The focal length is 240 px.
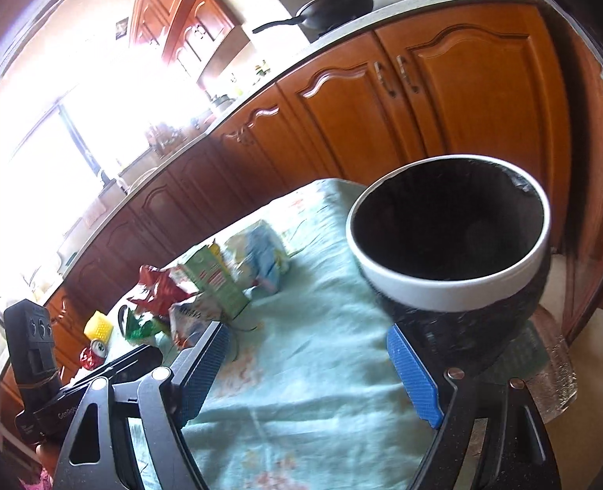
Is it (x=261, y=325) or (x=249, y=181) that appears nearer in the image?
(x=261, y=325)

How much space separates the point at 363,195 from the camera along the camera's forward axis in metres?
0.260

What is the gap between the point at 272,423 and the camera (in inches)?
5.34

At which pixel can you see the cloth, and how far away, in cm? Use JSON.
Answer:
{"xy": [301, 343], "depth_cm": 18.3}

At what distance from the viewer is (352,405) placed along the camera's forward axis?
122 mm

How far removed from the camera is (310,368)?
6.25 inches

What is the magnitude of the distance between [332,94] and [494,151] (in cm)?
52.5

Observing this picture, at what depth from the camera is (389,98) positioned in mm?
558

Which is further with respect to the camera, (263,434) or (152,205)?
(152,205)

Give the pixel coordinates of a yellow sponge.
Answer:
[98,327]

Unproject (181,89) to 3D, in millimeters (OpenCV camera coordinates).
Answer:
(-1091, -1434, 1638)

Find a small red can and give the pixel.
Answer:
(93, 353)

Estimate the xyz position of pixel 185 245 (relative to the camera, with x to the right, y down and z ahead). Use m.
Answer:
(-0.786, -0.002, 1.481)

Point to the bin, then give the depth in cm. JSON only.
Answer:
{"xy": [449, 285], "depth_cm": 12.8}

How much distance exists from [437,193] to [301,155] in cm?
83.4

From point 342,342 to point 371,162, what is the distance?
2.486ft

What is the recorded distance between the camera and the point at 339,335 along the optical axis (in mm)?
170

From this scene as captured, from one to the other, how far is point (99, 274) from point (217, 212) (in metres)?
0.954

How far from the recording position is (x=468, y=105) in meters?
0.415

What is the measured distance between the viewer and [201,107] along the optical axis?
1648 millimetres

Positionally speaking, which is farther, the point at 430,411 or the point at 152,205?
the point at 152,205
